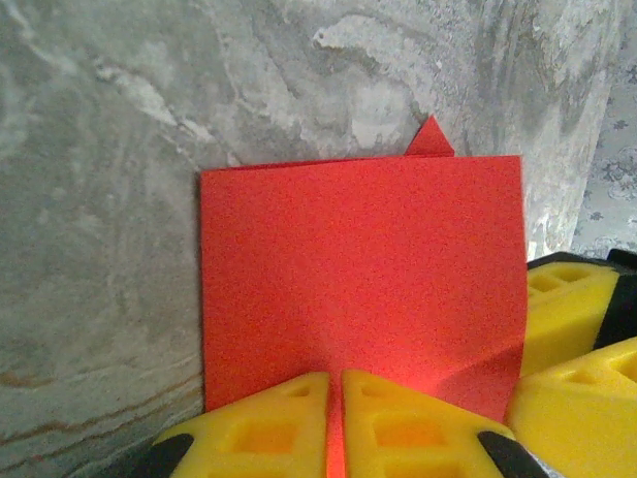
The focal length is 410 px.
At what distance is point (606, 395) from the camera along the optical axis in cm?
8.4

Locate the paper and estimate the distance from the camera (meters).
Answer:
(363, 272), 0.091 meters

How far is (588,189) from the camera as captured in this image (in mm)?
519

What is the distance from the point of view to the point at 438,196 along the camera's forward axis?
102 millimetres

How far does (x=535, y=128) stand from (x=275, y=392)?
7.84 inches

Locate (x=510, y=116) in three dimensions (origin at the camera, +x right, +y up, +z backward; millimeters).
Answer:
(82, 52, -170)

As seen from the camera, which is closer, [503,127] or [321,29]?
[321,29]

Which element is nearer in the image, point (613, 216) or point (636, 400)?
point (636, 400)

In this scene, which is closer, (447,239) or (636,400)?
(636,400)

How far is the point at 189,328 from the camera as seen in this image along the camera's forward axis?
0.065 m

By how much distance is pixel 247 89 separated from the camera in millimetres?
63

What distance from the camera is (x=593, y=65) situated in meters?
0.300

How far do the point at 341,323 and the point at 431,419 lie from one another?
0.028 meters

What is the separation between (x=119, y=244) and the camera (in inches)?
2.10

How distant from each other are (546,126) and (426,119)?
0.155m

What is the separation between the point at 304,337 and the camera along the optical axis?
0.272ft

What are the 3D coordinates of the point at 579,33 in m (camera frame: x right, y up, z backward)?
(0.158, 0.124, -0.239)

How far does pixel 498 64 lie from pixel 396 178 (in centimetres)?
8.5
